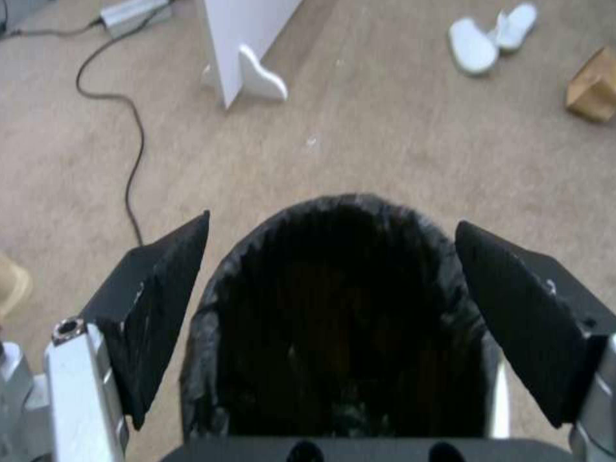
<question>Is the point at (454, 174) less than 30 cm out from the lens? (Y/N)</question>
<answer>N</answer>
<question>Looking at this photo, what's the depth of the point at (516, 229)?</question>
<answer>approx. 65.2 cm</answer>
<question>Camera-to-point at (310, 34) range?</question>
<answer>approx. 114.2 cm</answer>
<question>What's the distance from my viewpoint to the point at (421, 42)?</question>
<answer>approx. 107.0 cm</answer>
